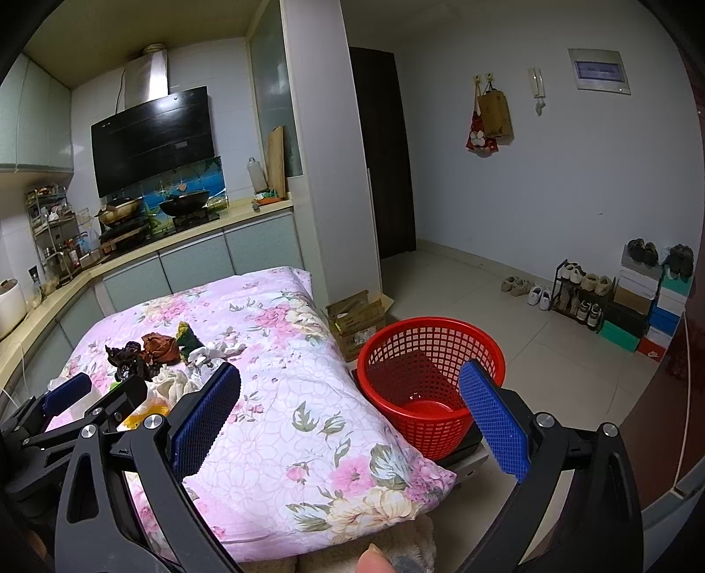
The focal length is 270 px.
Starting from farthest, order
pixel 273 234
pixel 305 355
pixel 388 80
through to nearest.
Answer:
pixel 388 80 → pixel 273 234 → pixel 305 355

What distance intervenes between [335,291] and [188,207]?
95.4cm

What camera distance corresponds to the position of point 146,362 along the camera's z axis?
0.346 m

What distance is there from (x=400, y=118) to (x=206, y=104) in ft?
5.541

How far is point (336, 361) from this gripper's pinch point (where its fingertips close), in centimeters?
24.3

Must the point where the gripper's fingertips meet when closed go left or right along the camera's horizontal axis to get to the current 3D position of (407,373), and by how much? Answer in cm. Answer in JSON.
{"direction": "right", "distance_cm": 10.2}

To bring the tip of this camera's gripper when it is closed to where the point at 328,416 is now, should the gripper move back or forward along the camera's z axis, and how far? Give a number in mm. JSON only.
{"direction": "forward", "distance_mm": 140}

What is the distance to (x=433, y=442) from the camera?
1.001 feet

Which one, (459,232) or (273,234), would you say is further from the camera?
(459,232)

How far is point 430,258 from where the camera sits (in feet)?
7.888

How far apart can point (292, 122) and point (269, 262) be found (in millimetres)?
734

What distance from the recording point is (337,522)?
163 mm

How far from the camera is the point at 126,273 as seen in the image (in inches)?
39.94

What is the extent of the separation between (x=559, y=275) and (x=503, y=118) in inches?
42.55

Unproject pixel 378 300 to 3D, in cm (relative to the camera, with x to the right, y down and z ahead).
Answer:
(13.6, 5.6, 133.1)

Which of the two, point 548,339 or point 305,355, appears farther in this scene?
point 548,339

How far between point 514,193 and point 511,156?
0.888 feet

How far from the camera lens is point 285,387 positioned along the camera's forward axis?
31.5 cm

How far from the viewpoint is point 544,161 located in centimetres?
127.7

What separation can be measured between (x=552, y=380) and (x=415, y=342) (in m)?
1.010

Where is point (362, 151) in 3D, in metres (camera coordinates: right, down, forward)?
(0.056, -0.654, 1.170)

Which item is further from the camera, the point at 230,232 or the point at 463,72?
the point at 463,72

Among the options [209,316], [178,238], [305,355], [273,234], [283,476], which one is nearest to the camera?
[283,476]

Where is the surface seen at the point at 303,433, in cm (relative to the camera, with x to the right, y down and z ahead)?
(-4.9, 15.1, 25.4)

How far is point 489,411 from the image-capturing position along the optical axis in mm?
80

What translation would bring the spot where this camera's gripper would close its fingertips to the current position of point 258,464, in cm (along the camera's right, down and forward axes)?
(-9.3, 13.7, 8.8)

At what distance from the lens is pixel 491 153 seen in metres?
1.611
